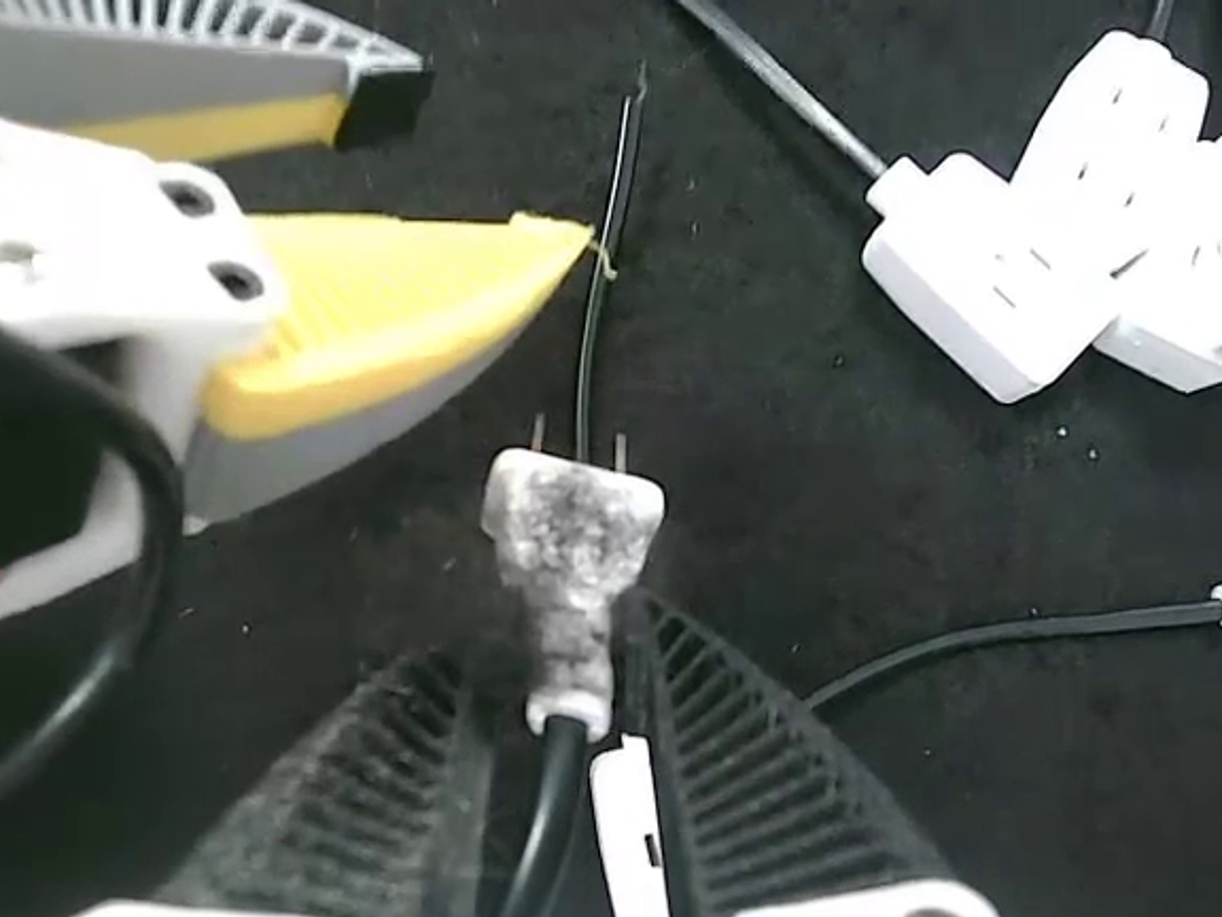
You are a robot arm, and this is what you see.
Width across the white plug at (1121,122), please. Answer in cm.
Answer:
I'd estimate 3.1 cm.
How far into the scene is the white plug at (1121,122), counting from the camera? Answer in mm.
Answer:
Estimated at 211 mm.
